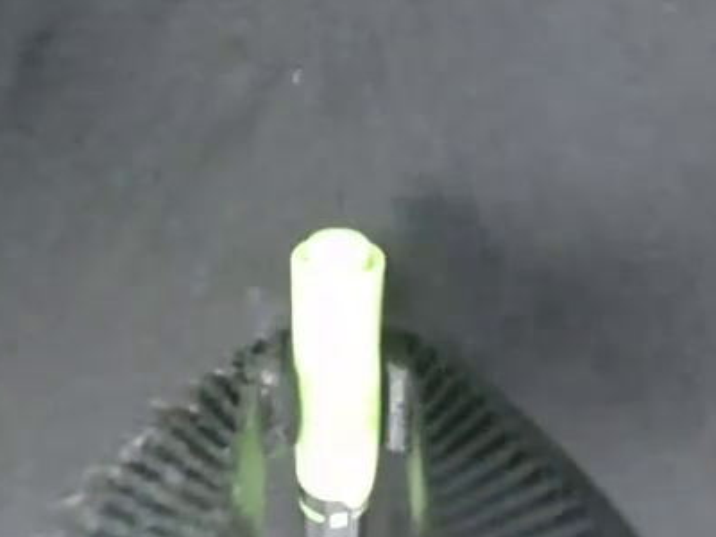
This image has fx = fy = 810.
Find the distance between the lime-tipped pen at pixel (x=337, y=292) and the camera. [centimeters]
The camera is 11.1 centimeters from the lime-tipped pen at pixel (x=337, y=292).
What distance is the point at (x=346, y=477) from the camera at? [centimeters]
It's about 12.9 centimeters away.
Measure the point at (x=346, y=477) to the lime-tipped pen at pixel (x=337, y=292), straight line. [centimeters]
I'd say 3.5 centimeters.
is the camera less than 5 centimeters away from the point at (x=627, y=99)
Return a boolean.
false
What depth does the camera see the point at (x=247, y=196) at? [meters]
The camera is 0.128 meters from the point at (x=247, y=196).
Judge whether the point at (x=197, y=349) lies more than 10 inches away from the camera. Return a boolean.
false
